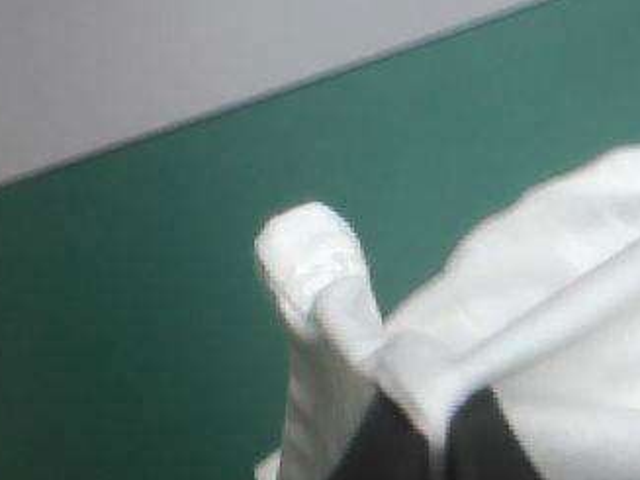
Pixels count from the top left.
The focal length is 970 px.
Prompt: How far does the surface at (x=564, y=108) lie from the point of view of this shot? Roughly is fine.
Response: 17 in.

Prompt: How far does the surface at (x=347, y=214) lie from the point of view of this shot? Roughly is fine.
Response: 17 in.

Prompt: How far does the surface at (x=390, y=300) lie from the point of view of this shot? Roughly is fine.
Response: 16 in.

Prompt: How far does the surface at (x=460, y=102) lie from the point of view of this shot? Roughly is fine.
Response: 18 in.

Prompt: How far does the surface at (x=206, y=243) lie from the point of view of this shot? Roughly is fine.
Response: 17 in.

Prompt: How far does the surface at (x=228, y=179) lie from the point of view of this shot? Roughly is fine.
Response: 17 in.

